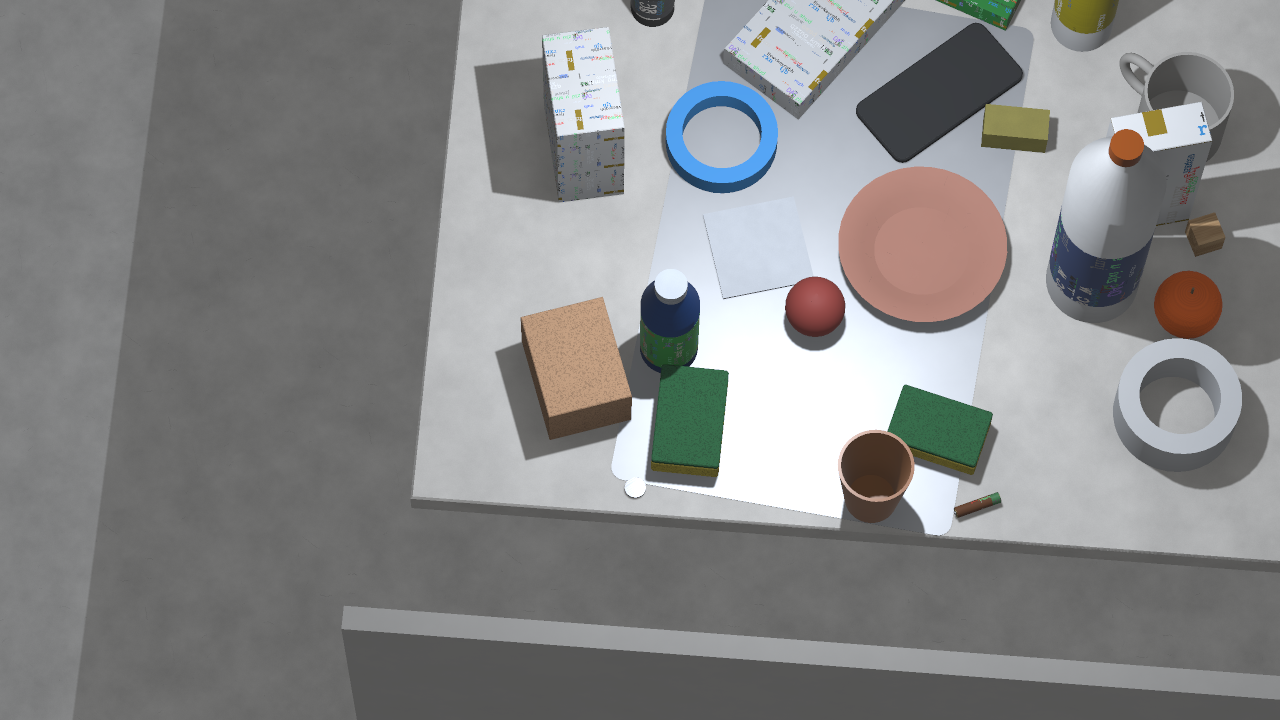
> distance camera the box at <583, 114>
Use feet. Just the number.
14
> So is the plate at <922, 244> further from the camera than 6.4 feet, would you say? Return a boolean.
True
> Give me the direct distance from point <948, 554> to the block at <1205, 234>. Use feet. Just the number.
3
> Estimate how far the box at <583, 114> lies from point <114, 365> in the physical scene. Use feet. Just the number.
4
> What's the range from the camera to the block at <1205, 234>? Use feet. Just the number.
14
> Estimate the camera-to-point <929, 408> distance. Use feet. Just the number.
14
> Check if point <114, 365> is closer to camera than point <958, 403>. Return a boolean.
False
